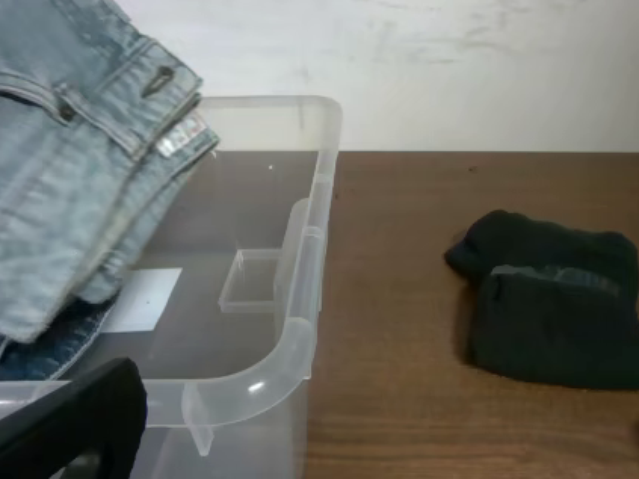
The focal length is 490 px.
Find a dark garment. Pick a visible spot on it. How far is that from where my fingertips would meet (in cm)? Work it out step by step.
Where the fingertips would meet: pixel (375, 385), depth: about 9.5 cm
Dark garment: pixel (509, 239), depth: about 38.8 cm
Forward = object depth - fingertip depth = 38.8 - 9.5 = 29.3 cm
Right of the fingertips: about 10.6 cm
Down from the fingertips: about -0.8 cm
Total distance = sqrt(forward^2 + right^2 + down^2) = sqrt(29.3^2 + 10.6^2 + (-0.8)^2) = 31.2 cm
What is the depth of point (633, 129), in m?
0.62
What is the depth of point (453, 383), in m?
0.31
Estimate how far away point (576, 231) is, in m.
0.40
